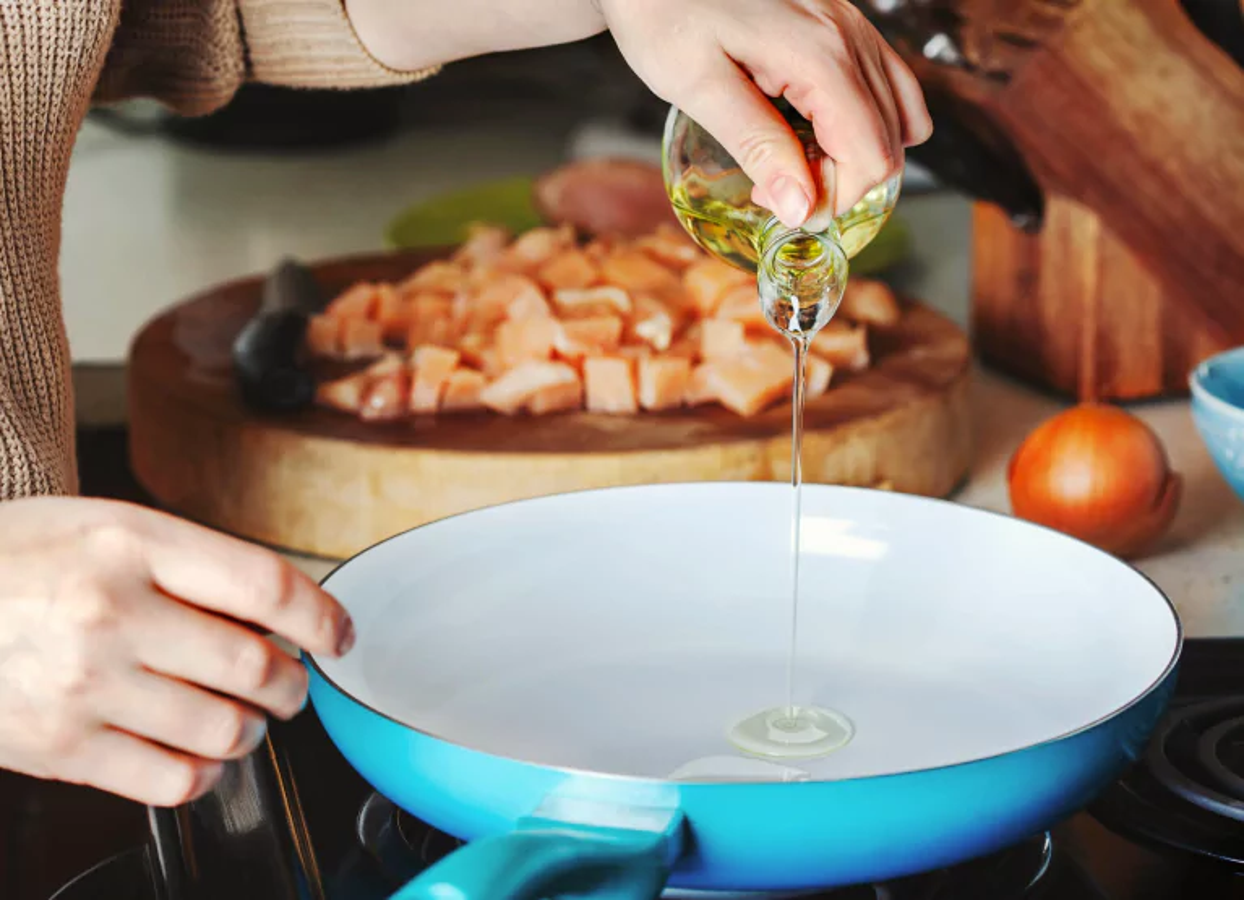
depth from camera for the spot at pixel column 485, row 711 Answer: About 806 mm
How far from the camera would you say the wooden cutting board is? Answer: About 1033 mm
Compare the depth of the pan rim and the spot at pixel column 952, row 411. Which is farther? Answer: The spot at pixel column 952, row 411
